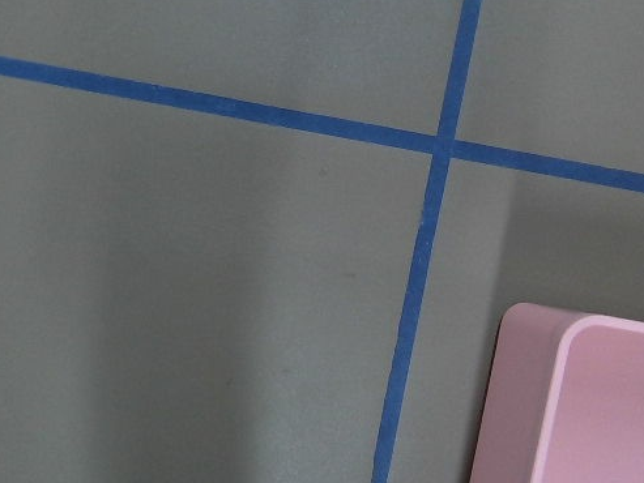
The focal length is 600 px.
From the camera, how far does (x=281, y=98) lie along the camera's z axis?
33.0 centimetres

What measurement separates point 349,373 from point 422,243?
0.083 metres

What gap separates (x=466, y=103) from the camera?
1.082 ft

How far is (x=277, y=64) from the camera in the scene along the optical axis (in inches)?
12.94

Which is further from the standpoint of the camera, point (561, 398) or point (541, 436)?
point (561, 398)

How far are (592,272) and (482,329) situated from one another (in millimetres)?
68

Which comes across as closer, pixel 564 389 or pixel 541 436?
pixel 541 436

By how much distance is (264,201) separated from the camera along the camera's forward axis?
332 mm

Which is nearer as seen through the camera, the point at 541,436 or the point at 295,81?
the point at 541,436

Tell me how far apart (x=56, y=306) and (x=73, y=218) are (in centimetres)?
5.0

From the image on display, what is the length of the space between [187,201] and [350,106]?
103 mm

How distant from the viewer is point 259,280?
33.4 centimetres

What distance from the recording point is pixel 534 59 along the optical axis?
329 mm

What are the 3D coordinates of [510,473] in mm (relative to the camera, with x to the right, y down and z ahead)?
(83, 103, 266)

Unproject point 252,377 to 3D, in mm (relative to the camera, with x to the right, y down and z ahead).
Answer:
(-39, 76, 337)

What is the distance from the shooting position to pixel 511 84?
33.0 centimetres

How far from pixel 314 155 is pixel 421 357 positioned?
0.126 m

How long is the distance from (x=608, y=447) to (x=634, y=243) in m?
0.115

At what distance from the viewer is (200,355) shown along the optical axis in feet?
1.102

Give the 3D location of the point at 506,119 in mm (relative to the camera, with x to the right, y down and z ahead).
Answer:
(100, -67, 330)

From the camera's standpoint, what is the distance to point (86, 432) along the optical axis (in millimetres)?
337
